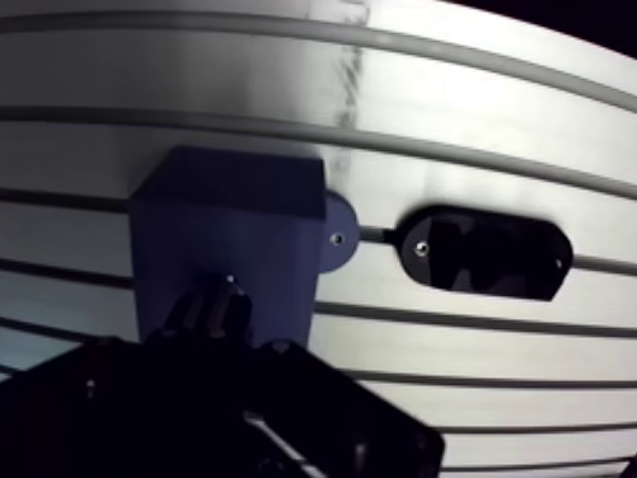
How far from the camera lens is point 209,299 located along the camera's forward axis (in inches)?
6.26

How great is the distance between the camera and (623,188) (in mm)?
246

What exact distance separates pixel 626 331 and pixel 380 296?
0.626ft

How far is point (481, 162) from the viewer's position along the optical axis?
0.790ft

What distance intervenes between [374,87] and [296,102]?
3.7 cm

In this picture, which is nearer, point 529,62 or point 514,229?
point 529,62

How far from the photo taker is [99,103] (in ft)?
0.72

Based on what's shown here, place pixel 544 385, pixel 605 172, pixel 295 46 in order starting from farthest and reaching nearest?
pixel 544 385
pixel 605 172
pixel 295 46

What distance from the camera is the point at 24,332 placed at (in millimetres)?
290

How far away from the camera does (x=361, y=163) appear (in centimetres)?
23.7

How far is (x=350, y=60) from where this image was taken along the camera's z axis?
0.21 metres

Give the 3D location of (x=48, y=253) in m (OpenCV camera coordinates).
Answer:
(-0.162, 0.008, 0.261)

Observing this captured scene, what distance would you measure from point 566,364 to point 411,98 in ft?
0.71

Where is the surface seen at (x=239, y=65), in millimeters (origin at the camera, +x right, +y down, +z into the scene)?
(-36, -81, 214)

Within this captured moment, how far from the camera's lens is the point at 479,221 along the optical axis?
0.24m

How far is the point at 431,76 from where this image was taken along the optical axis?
0.710ft

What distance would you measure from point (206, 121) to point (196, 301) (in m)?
0.11

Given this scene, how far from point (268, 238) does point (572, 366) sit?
25.1cm

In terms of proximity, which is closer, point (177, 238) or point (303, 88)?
point (177, 238)

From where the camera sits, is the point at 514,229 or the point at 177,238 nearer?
the point at 177,238

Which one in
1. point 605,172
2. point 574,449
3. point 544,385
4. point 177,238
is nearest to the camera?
point 177,238

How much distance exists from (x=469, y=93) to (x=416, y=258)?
8.9 cm

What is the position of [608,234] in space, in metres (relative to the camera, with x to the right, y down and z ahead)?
(0.173, -0.004, 0.254)
